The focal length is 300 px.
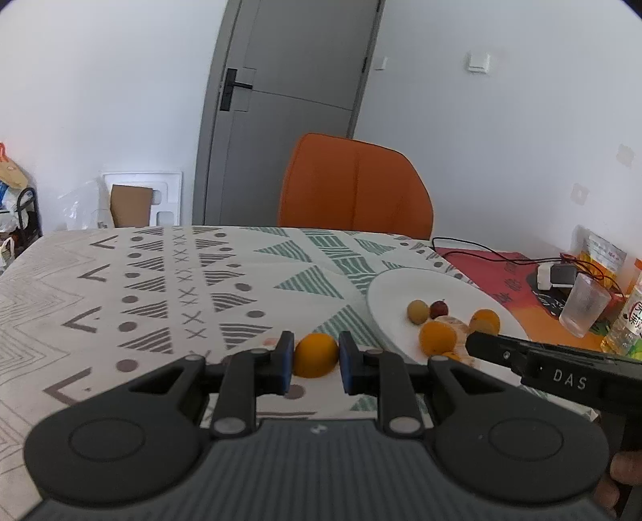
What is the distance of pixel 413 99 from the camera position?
117.9 centimetres

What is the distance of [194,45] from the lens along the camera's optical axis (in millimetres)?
1076

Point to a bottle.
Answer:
(630, 320)

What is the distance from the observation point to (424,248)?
52.5 centimetres

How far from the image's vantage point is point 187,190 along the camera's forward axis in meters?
1.456

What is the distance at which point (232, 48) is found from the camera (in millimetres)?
1157

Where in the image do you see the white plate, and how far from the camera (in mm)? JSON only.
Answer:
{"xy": [393, 289], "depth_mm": 334}

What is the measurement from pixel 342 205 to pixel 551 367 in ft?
2.318

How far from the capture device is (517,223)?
78.8 cm

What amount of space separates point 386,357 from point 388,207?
2.539 feet

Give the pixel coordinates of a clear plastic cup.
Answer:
(584, 306)

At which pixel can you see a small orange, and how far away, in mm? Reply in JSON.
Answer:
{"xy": [315, 355], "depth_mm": 127}

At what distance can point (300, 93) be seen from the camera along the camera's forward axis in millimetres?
1419

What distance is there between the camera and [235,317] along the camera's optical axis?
0.270 metres

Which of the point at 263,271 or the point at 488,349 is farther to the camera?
the point at 263,271

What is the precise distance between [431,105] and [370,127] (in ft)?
1.550

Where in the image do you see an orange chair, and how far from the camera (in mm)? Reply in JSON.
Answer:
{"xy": [355, 188], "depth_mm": 800}

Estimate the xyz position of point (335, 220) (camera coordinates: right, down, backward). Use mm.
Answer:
(44, -122, -764)

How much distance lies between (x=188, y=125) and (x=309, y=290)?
137.4cm

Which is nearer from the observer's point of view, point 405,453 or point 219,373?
point 405,453

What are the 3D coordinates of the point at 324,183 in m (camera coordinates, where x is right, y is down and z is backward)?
(0.014, -0.208, -0.716)

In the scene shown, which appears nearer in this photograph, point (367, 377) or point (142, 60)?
point (367, 377)
